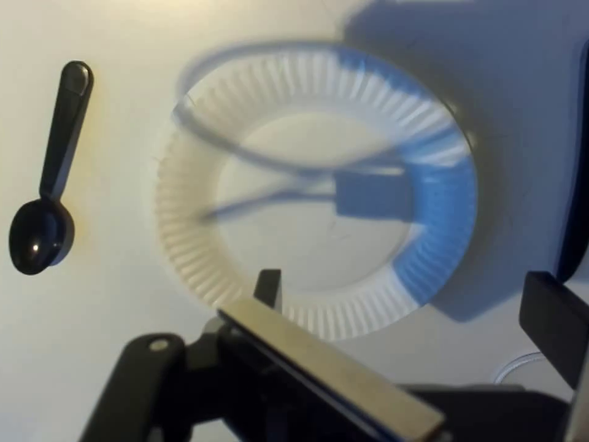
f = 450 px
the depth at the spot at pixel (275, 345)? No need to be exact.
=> 10 centimeters or so.
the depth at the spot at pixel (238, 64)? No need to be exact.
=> 27 centimeters or so.
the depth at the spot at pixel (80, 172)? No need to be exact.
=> 31 centimeters or so.
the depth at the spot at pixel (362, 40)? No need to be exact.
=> 27 centimeters or so.
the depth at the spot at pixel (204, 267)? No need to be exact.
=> 34 centimeters or so.
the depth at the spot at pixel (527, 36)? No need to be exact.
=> 26 centimeters or so.
